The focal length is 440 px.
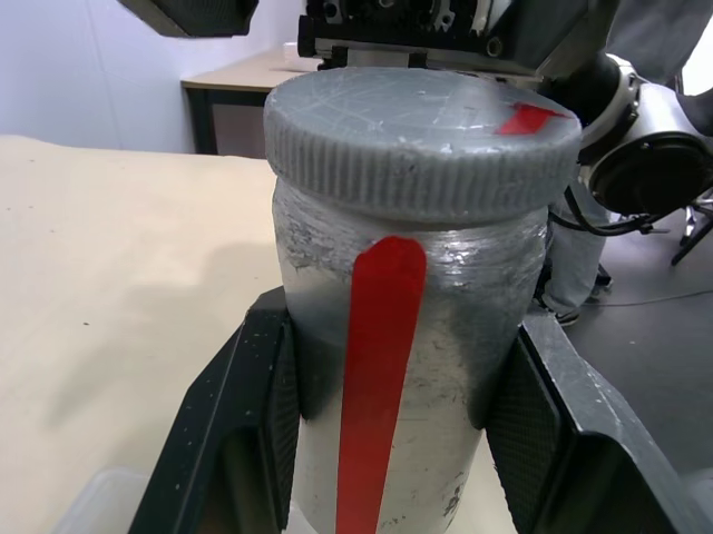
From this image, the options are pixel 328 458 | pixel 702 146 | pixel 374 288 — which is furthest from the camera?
pixel 702 146

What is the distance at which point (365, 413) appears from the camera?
0.235ft

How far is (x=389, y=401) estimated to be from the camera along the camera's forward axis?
0.07 m

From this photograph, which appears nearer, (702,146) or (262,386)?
(262,386)

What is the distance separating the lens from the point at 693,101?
27.8 cm

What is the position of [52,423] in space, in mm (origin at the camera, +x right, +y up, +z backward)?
(-183, -94, -261)

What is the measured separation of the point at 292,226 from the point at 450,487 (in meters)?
0.06

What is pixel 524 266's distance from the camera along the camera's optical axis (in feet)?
0.21

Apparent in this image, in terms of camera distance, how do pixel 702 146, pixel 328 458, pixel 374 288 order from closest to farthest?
1. pixel 374 288
2. pixel 328 458
3. pixel 702 146

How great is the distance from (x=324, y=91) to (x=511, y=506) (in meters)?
0.08

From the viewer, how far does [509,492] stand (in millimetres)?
75

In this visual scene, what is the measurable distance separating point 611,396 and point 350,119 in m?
0.05

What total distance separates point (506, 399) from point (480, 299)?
0.03 metres

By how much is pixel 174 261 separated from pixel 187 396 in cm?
38.5

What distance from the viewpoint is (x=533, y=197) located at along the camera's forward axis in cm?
5.8

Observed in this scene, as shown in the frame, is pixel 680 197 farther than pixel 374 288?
Yes

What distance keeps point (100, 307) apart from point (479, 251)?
1.227 ft

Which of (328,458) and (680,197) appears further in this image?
(680,197)

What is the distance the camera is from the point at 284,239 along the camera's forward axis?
67 millimetres

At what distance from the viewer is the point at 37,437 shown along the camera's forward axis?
253 millimetres

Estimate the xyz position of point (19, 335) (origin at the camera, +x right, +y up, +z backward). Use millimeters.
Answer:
(-254, -51, -327)

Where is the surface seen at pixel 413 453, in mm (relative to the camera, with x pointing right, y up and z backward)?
(10, -32, -76)

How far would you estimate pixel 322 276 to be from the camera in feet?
0.21
